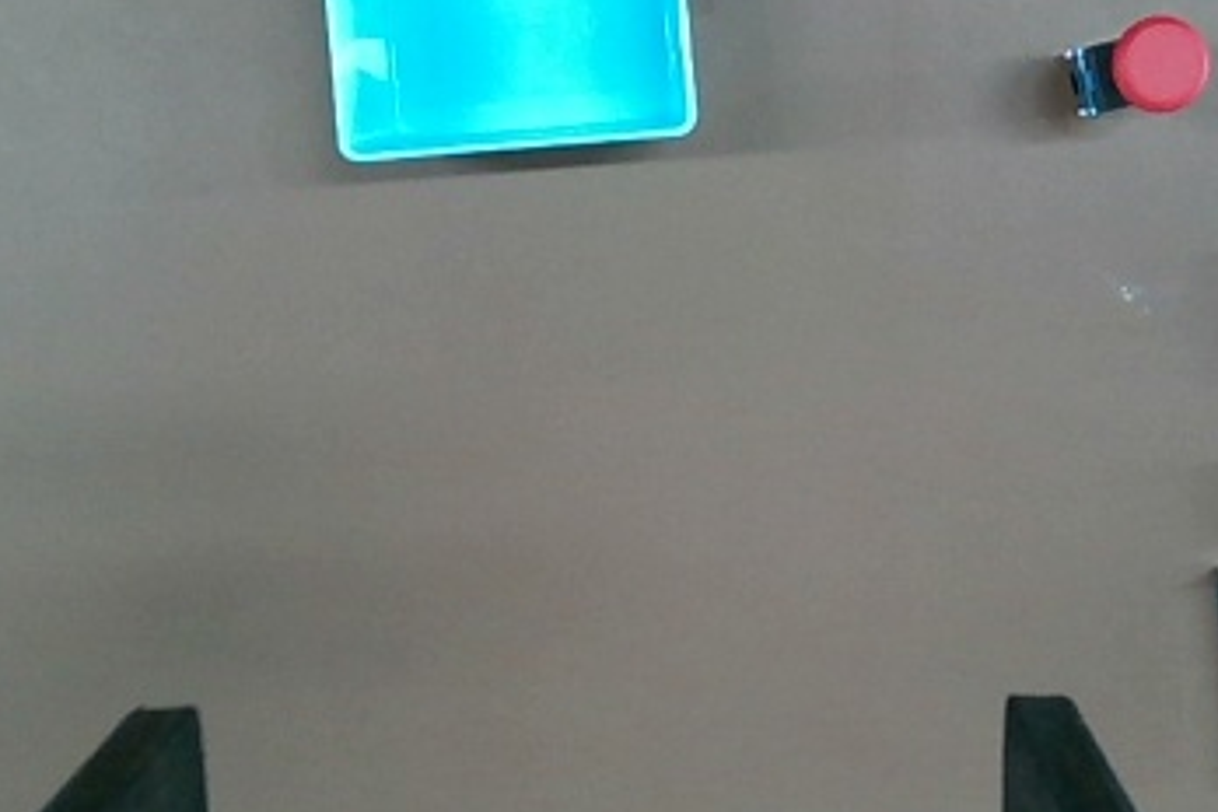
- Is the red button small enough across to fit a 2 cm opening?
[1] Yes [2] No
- 2
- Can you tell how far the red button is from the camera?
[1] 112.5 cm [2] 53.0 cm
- 2
